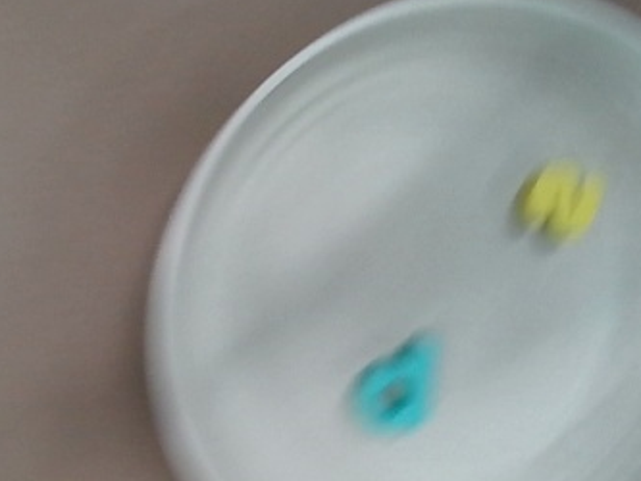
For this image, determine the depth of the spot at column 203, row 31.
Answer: 0.238 m.
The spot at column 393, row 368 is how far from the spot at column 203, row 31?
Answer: 0.125 m.
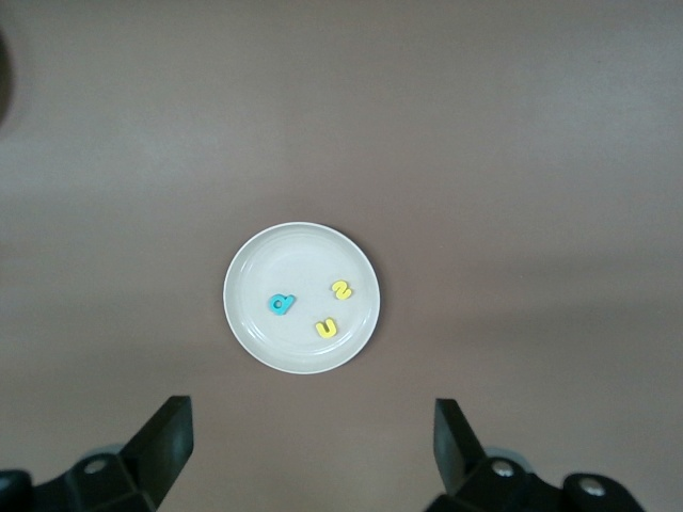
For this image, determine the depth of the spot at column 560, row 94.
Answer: 0.481 m.
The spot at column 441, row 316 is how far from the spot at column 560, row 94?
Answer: 0.302 m.
